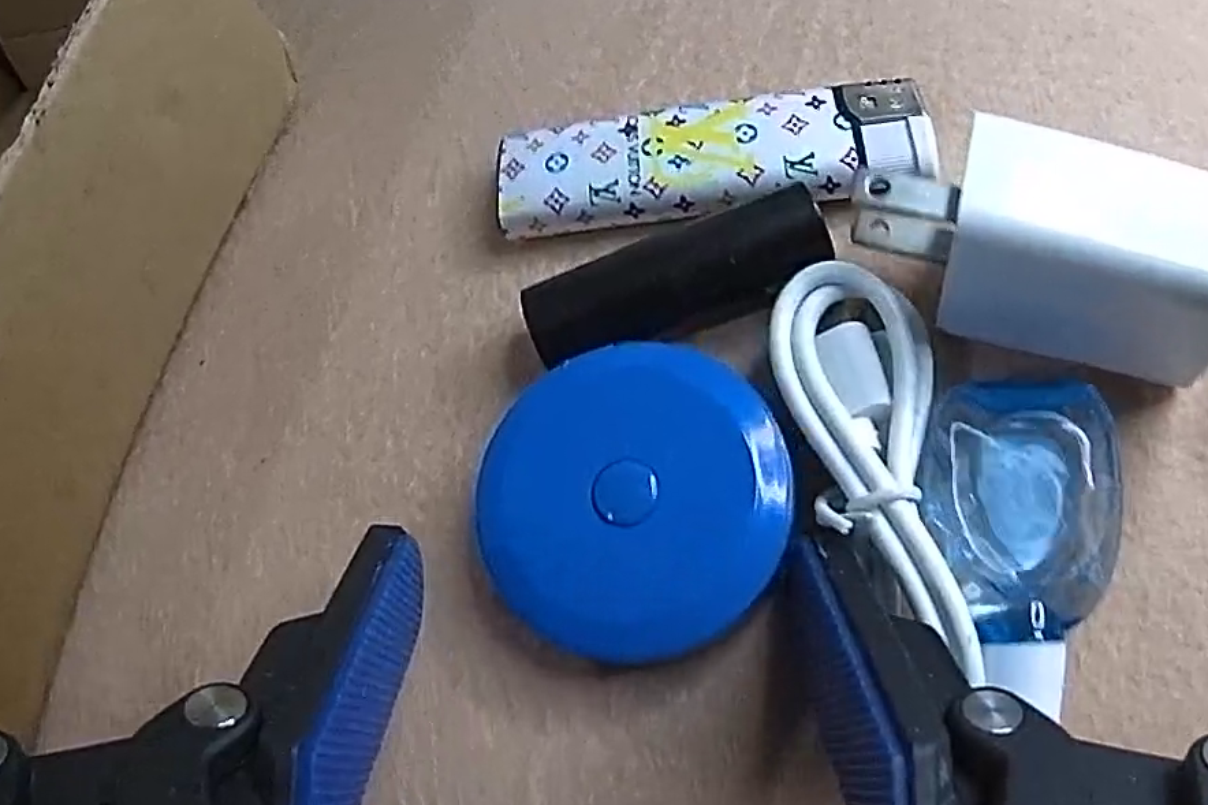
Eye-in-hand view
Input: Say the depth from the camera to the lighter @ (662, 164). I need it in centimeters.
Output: It's 15.0 centimeters away.
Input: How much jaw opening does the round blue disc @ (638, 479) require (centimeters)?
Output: Around 4.8 centimeters across.
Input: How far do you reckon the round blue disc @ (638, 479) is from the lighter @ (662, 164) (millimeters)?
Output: About 59 millimeters apart.
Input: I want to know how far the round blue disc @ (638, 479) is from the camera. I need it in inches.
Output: Looks like 4.8 inches.
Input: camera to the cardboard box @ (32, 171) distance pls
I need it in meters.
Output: It's 0.125 meters away.
